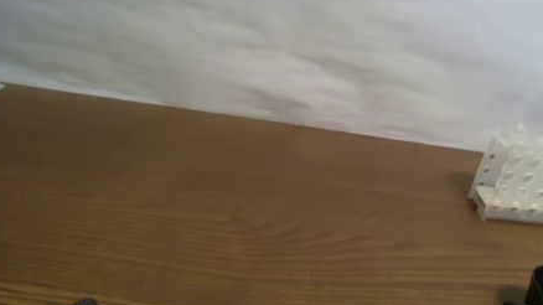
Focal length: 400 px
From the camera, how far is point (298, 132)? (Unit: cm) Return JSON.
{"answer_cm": 60.6}

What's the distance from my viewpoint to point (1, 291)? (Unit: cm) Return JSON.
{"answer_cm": 30.6}

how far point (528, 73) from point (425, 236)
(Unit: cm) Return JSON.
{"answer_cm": 31.4}

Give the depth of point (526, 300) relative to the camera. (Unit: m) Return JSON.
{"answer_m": 0.320}

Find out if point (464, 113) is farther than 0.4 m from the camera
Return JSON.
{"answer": true}

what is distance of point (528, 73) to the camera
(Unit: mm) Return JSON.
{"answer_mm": 545}

